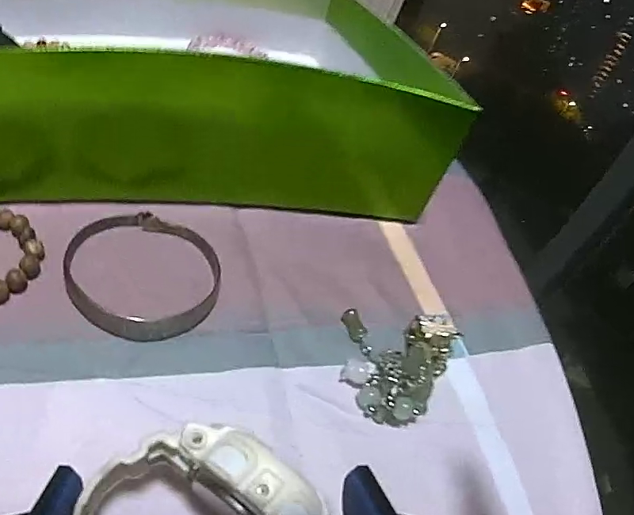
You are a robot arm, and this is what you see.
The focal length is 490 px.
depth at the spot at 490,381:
20.2 centimetres
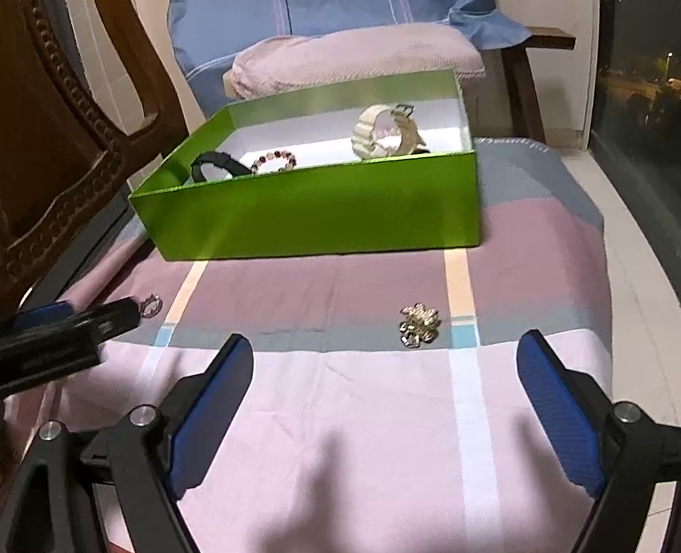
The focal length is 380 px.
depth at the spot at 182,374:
22.6 centimetres
